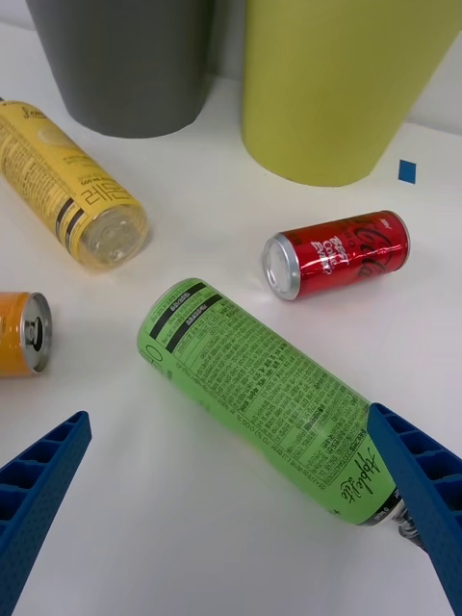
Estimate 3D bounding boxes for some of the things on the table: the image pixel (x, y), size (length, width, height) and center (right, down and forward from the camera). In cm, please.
1. green bottle: [310, 425]; [16.0, 5.5, 6.4]; [2.0, 5.7, 22.5] cm
2. red soda can: [313, 259]; [10.6, 4.6, 5.2]; [8.3, -3.6, 29.8] cm

